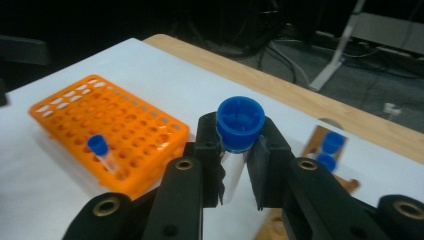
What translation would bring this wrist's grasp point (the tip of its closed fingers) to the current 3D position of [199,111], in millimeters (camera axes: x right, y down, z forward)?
(-31, -22, 288)

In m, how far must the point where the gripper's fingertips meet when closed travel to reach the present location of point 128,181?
0.186

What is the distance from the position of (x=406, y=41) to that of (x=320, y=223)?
1.709 metres

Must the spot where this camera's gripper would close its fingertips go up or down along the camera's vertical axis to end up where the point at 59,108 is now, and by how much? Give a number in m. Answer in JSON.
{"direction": "up", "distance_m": 0.024}

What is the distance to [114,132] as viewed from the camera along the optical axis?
304mm

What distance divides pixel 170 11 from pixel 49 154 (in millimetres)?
1433

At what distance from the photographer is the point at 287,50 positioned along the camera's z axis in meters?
1.805

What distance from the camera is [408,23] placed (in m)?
1.203

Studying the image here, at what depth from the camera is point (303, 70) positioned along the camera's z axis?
5.240 ft

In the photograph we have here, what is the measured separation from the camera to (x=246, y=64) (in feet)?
5.494

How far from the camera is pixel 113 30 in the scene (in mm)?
1188

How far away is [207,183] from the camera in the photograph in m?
0.078

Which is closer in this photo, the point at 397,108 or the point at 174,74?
the point at 174,74

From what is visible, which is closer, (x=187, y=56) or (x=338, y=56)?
(x=187, y=56)

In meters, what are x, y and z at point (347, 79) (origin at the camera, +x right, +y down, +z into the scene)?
(0.941, -0.278, 1.496)

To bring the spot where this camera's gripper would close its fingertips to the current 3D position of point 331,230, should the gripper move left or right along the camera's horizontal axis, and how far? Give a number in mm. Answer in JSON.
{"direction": "right", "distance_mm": 17}

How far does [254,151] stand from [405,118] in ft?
5.174

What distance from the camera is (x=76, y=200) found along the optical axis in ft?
0.937

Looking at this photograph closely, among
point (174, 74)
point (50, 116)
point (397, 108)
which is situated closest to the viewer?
point (50, 116)

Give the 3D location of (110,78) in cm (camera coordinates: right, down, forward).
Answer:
(-22.4, -9.1, 48.1)

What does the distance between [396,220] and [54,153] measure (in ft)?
1.349

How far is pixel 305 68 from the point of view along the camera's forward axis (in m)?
1.617

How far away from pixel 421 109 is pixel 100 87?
168.8 centimetres

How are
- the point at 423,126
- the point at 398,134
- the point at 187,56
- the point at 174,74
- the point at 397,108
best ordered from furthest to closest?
the point at 397,108, the point at 423,126, the point at 187,56, the point at 174,74, the point at 398,134

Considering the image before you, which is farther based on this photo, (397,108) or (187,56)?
(397,108)

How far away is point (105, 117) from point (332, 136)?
29.9cm

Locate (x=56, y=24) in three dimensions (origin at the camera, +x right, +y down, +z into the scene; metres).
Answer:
(-0.673, -0.413, 0.935)
